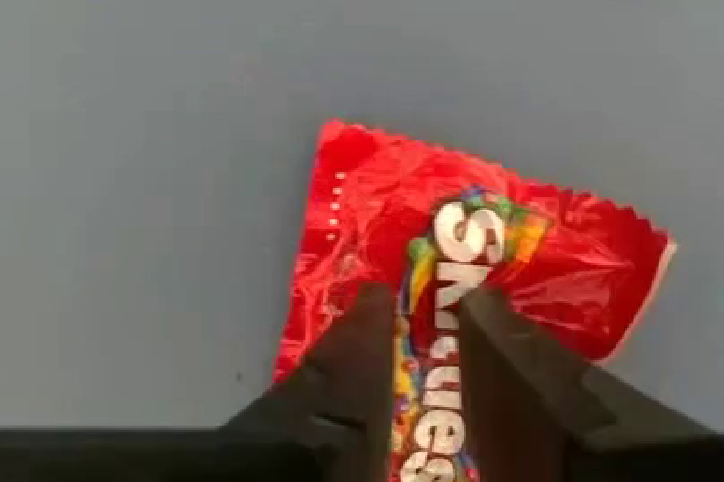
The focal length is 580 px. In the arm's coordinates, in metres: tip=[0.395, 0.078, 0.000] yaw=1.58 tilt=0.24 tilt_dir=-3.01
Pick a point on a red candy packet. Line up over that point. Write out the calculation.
Red candy packet: pixel (434, 224)
Spot straight below the gripper: (432, 305)
Gap right in the picture ≈ -0.001 m
Gap up in the picture ≈ 0.017 m
Picture right, in the arm's axes = (cos(yaw), sin(yaw)) = (cos(1.58), sin(1.58)) = (-0.009, 1.000)
Picture up, in the arm's axes = (-sin(yaw), cos(yaw)) = (-1.000, -0.009)
Move = gap right × picture right + gap up × picture up = -0.001 × (-0.009, 1.000) + 0.017 × (-1.000, -0.009) = (-0.017, -0.001) m
New position = tip + move = (0.395, 0.078) + (-0.017, -0.001) = (0.378, 0.077) m
Distance to move = √((-0.017)² + (-0.001)²) = 0.017 m
Lined up to begin with (within 0.02 m)? 0.017 < 0.02, so yes
